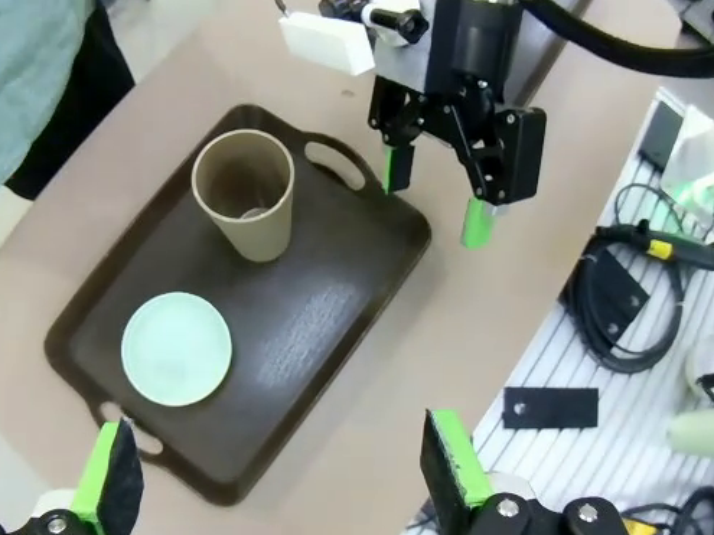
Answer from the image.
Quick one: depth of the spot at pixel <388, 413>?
roughly 55.3 centimetres

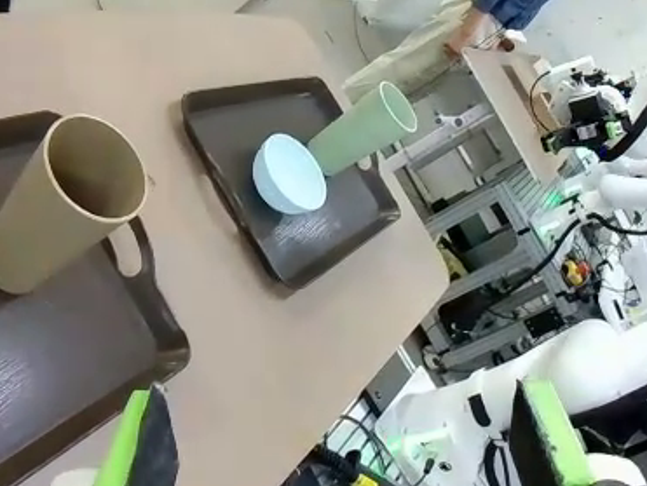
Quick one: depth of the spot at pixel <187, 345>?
roughly 60.5 centimetres

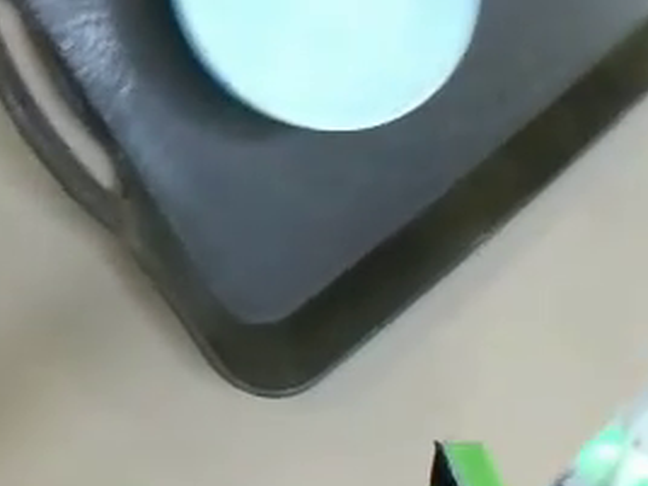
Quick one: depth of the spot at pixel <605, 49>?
roughly 41.9 centimetres

